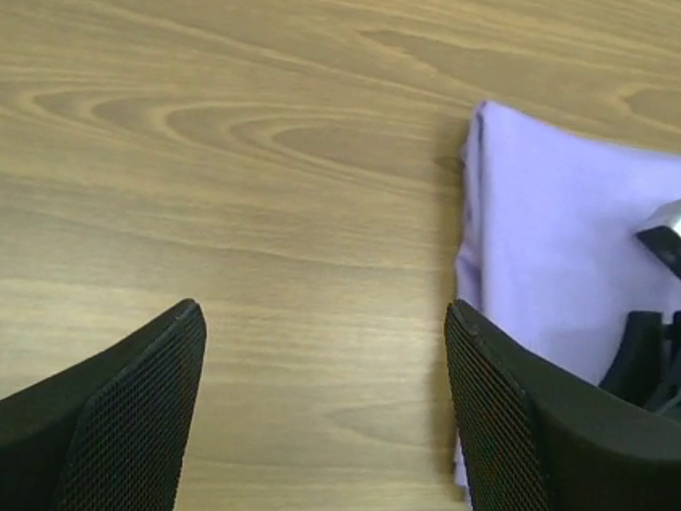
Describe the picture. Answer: Two dark, ridged gripper fingers reach over a wood-grain surface, with a folded lavender cloth and part of a black and white object on the right.
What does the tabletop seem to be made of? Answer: It seems to be made of wood, or something with a wood-grain finish.
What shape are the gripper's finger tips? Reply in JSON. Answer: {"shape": "tapered, with rounded tips"}
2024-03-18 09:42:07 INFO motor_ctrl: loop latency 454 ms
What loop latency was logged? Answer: 454 ms
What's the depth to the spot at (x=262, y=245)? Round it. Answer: 13 inches.
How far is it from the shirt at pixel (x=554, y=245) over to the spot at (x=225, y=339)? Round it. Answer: 8 inches.
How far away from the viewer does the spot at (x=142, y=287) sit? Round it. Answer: 12 inches.
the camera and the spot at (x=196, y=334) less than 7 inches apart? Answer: Yes.
